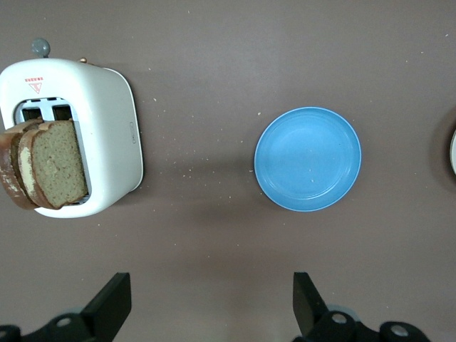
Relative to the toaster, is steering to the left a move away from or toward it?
Toward.
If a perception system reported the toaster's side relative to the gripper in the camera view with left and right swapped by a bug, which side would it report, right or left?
Right.
